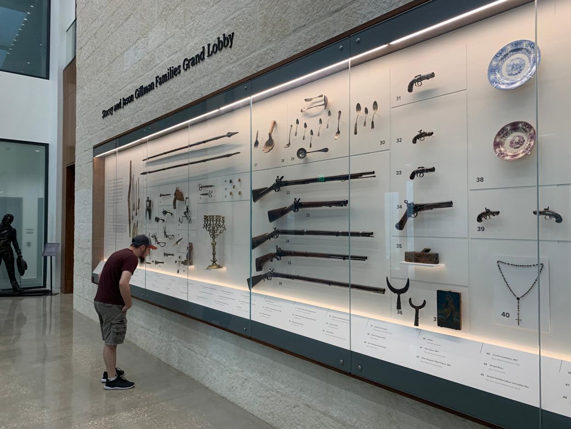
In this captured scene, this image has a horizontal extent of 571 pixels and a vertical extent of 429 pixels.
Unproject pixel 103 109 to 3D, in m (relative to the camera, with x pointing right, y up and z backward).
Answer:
(-3.17, 1.83, -7.03)

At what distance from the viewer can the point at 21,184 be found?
1077 cm

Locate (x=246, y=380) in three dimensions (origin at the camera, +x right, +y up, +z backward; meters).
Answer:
(-0.36, -1.53, -3.70)

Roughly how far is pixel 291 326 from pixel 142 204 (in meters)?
3.31

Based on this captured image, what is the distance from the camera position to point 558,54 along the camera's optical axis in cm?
181

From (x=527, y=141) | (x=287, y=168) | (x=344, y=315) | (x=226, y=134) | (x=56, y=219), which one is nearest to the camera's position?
(x=527, y=141)

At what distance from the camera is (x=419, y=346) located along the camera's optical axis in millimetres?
2264

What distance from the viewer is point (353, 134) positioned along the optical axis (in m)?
2.72

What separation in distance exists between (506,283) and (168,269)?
12.8 ft

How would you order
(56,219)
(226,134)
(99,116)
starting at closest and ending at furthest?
(226,134) < (99,116) < (56,219)

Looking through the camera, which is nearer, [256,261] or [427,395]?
[427,395]

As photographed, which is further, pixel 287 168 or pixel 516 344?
pixel 287 168

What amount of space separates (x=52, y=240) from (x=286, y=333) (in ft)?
32.8

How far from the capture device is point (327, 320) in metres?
2.84

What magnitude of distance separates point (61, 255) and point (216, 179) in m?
8.26

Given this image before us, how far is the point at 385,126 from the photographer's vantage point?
252 centimetres

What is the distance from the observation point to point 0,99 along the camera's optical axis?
1021cm

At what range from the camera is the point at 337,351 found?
8.93 feet

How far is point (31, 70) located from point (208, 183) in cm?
961

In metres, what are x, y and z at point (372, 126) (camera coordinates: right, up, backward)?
(0.56, 0.57, -2.59)

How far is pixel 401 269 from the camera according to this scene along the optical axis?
243cm

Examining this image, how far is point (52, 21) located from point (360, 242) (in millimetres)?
12416
